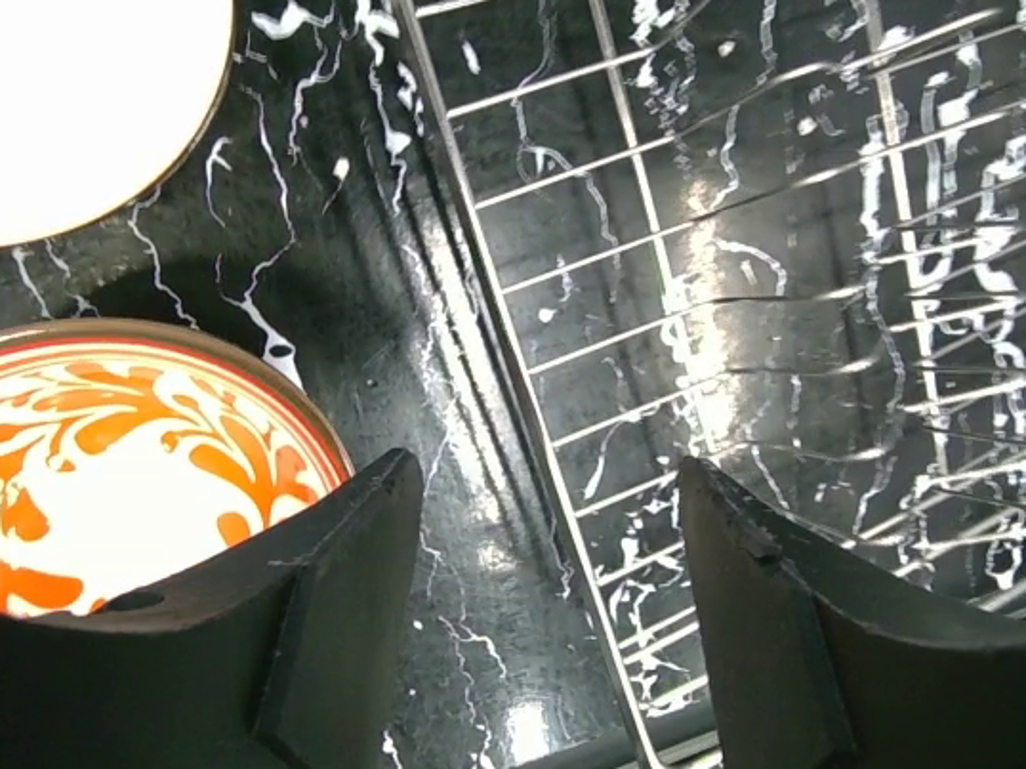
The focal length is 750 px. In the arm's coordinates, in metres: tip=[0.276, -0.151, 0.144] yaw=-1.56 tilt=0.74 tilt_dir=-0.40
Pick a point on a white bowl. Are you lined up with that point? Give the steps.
White bowl: at (56, 62)
Where the gripper would land if it went straight down: (430, 355)
Error right in the image ≈ -0.093 m
Error up in the image ≈ 0.081 m
Image right, in the arm's axes = (cos(yaw), sin(yaw)) = (cos(-1.56), sin(-1.56)) = (0.011, -1.000)
Image up, in the arm's axes = (-sin(yaw), cos(yaw)) = (1.000, 0.011)
Move = error right × image right + error up × image up = -0.093 × (0.011, -1.000) + 0.081 × (1.000, 0.011) = (0.080, 0.094) m
Goal = tip + move = (0.276, -0.151) + (0.080, 0.094) = (0.356, -0.057) m
Length of the move = √(0.080² + 0.094²) = 0.123 m
Lined up (within 0.02 m)? 0.123 ≥ 0.02, so no
